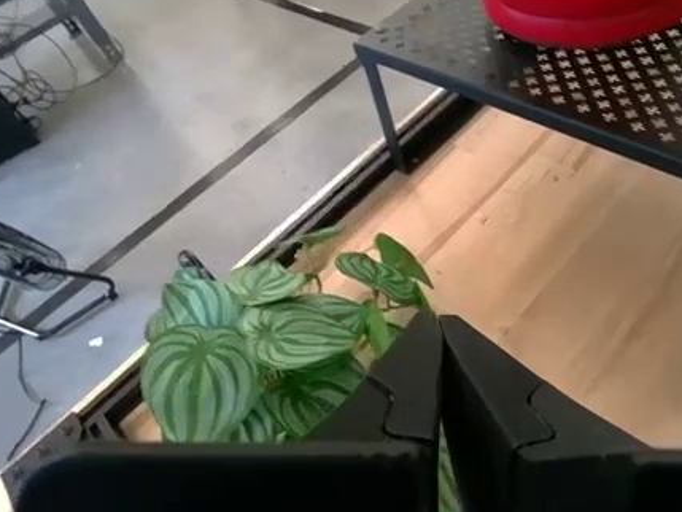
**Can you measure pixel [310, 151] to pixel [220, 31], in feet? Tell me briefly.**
That's roughly 4.1 ft.

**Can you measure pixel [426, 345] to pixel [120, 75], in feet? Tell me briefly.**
That's roughly 10.0 ft.

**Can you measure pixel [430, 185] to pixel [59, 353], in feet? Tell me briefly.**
That's roughly 5.2 ft.

